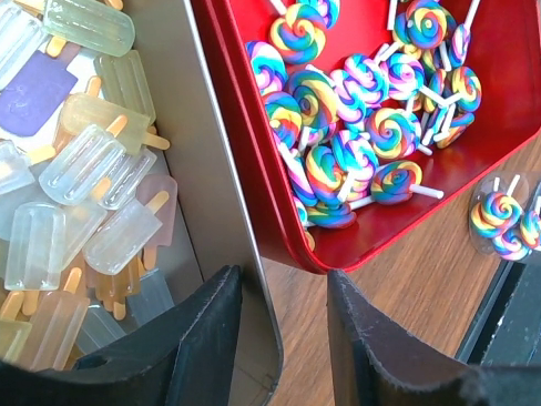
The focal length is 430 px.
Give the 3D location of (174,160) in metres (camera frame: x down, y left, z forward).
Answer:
(-0.015, 0.034, 0.158)

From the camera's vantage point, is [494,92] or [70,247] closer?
[70,247]

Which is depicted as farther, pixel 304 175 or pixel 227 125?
pixel 304 175

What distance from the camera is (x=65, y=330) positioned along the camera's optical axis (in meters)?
0.148

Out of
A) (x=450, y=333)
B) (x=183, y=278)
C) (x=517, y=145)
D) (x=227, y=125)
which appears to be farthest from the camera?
(x=450, y=333)

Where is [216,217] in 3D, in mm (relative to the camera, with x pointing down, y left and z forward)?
(5, 17, 142)

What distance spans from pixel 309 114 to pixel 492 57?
12.7 cm

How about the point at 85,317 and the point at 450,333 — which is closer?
the point at 85,317

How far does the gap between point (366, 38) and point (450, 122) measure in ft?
0.221

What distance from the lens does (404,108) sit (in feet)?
0.741

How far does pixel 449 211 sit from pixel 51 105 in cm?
23.6

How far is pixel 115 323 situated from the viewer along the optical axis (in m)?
0.160

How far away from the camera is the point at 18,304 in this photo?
0.139 m

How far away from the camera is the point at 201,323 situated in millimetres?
95

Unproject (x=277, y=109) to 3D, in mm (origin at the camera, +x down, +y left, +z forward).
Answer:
(-38, -3, 177)

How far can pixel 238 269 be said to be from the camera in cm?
14.1

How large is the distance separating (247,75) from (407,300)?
19.3 cm

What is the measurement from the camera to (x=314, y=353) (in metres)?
0.224

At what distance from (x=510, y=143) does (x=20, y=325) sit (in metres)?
0.238

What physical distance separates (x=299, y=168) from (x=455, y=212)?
0.155 m

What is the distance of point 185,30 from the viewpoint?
0.118m

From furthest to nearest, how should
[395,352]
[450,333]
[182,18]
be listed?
[450,333] → [182,18] → [395,352]

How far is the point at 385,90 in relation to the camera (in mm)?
214
